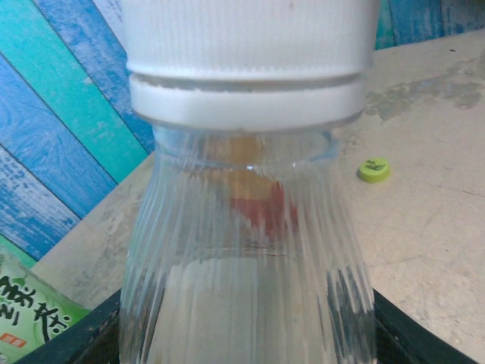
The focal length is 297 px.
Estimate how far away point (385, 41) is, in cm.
59.5
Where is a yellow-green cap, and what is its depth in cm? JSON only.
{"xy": [375, 169], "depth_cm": 31.3}
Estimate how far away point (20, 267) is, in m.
0.221
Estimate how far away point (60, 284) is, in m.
0.409
